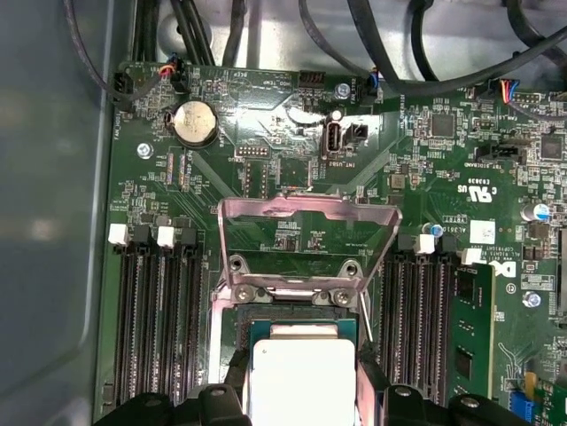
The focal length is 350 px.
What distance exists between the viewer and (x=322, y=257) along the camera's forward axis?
171 mm

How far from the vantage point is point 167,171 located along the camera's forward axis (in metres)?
0.169

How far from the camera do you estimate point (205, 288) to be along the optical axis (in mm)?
166

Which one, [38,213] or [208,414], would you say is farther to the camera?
[38,213]

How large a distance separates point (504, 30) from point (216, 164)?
176mm

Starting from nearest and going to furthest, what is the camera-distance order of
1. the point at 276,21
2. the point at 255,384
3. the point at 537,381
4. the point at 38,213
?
the point at 38,213 → the point at 255,384 → the point at 537,381 → the point at 276,21

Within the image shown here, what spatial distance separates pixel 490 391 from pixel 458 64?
0.163 meters

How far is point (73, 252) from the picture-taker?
14.4 cm

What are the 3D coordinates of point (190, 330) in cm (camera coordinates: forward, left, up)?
(16.5, 4.3, -5.3)

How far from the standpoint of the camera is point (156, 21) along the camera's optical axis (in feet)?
0.615

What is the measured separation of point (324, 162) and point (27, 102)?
12.0 centimetres

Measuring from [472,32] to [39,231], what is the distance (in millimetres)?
230

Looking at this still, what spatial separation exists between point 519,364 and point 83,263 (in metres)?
0.214

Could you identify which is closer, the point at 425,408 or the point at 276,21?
the point at 425,408

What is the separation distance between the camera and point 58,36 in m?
0.125

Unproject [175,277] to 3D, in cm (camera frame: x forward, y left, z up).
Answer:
(16.4, 5.0, -2.8)

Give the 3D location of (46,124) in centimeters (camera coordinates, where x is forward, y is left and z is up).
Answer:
(12.1, 8.2, 3.2)

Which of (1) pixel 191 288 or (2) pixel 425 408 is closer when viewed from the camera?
(2) pixel 425 408

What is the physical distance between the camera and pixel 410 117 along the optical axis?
176 millimetres

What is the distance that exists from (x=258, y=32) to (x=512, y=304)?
0.194 m

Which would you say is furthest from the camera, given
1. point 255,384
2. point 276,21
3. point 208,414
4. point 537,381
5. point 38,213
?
point 276,21

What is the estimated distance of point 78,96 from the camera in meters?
0.141

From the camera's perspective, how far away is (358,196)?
17.3 cm
